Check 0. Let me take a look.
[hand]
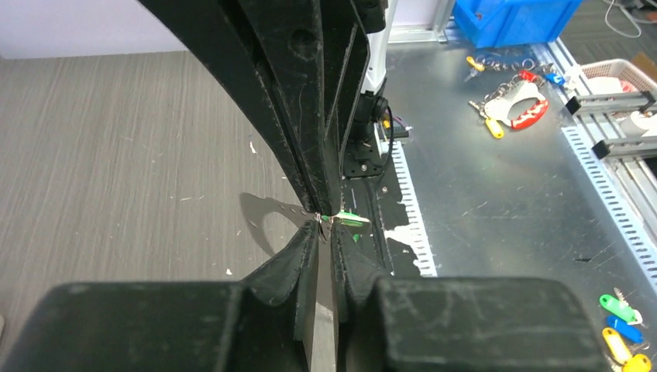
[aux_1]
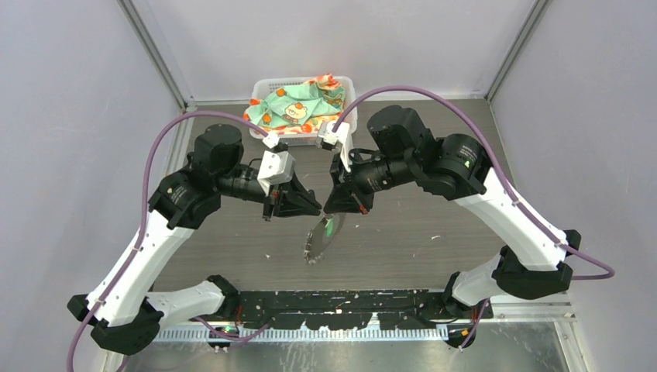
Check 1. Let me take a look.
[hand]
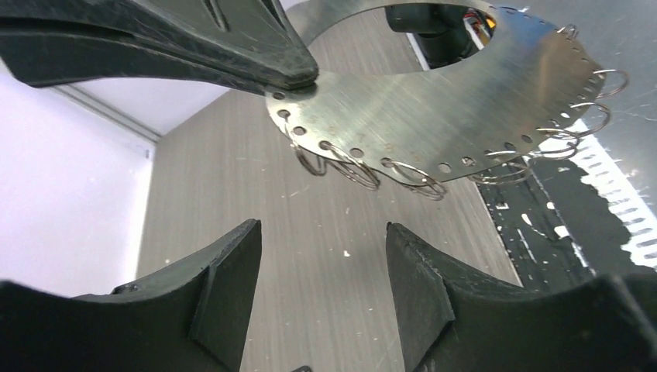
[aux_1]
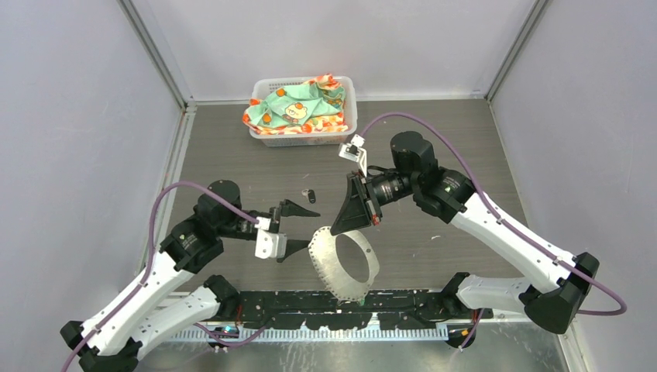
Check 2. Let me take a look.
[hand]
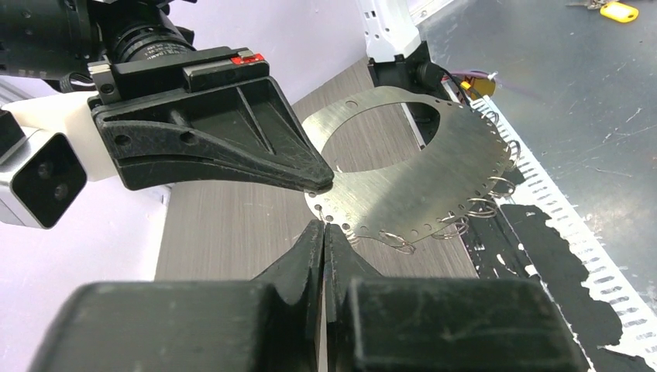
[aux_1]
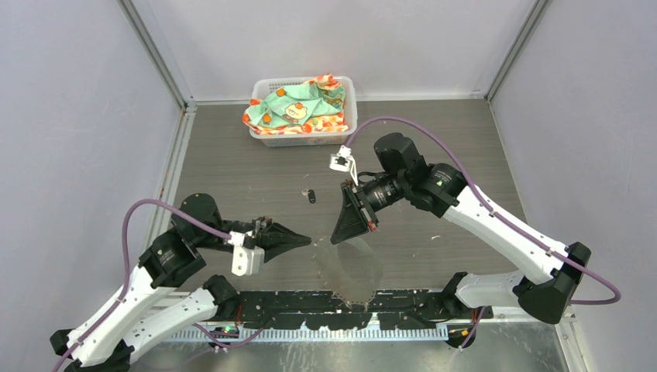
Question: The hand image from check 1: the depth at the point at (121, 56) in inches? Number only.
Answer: 5.1

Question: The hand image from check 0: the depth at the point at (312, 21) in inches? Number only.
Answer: 3.5

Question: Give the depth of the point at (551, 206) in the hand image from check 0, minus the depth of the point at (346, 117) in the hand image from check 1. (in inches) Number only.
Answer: 18.6

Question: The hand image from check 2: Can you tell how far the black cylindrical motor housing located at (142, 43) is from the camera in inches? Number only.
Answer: 8.1

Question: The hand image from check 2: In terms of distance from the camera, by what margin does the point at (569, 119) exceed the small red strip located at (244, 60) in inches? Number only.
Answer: 9.5

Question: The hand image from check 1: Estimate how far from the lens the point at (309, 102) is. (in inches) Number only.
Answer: 4.5

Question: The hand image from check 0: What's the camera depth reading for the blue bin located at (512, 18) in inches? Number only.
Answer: 28.0

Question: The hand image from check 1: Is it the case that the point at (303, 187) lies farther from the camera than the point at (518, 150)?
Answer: Yep

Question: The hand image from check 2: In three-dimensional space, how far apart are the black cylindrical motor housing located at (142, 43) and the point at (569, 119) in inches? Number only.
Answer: 19.5

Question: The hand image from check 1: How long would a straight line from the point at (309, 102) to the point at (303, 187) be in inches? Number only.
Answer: 17.8

